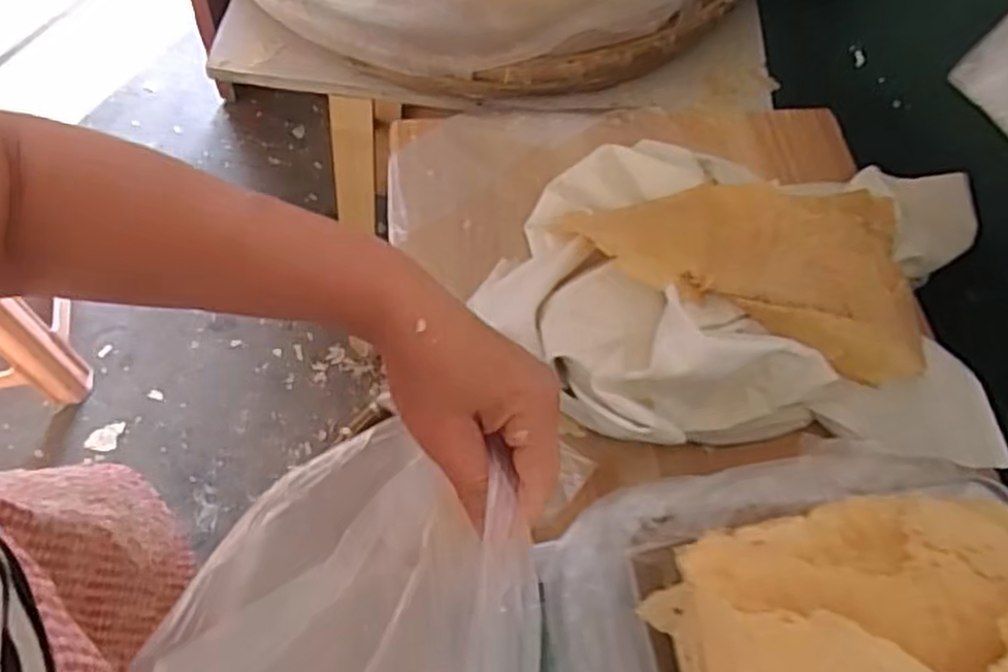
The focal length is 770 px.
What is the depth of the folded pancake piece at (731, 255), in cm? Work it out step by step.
Opposite edges: (567, 215), (916, 376)
Real span ≈ 30.5 cm
Span in pixels = √((916 − 567)² + (376 − 215)²) = 384 px
Distance from the camera = focal length × real span / span in pixels = 770 × 30.5 / 384 = 61.2 cm
